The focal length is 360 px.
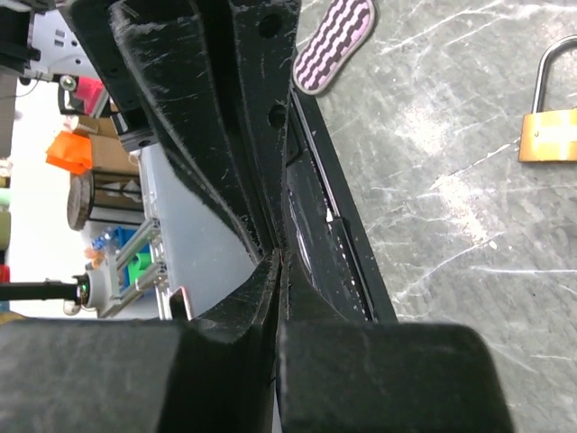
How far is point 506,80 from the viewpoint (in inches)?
14.04

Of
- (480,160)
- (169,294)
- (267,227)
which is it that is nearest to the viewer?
(267,227)

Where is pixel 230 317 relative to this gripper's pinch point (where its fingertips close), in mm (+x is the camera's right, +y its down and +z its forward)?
(-9, 5, -70)

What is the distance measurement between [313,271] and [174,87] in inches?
17.07

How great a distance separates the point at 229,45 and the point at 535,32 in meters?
0.368

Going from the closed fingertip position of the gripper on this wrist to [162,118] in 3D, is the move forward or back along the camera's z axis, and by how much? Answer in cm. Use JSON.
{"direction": "back", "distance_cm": 4.0}

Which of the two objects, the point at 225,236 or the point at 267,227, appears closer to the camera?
the point at 267,227

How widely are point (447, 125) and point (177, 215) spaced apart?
63.5cm

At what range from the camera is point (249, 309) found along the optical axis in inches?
3.34

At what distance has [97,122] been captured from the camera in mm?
2235

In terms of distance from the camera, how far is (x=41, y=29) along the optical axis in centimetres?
37.0

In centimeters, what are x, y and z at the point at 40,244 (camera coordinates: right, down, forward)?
(-148.0, 17.2, 203.6)

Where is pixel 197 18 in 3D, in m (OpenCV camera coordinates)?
(-0.025, -0.051, 0.091)

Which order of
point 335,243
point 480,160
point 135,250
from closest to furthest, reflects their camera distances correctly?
point 480,160 < point 335,243 < point 135,250

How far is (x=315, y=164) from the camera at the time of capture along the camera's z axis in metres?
0.537

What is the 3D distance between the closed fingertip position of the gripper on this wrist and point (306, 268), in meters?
0.382

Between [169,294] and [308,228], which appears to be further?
[169,294]

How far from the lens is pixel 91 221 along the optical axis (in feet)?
7.024

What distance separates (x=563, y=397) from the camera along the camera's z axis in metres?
0.305

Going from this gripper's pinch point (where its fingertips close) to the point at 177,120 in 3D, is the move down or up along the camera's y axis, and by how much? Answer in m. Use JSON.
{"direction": "up", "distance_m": 0.048}

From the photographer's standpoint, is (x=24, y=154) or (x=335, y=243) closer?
(x=335, y=243)

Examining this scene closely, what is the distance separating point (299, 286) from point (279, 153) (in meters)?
0.058

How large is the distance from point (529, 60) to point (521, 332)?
0.859 feet

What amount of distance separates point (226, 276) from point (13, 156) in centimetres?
223.8

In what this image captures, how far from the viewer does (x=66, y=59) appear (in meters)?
0.389

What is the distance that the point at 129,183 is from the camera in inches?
90.57

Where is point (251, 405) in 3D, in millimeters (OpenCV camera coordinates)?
(-8, 35, 65)
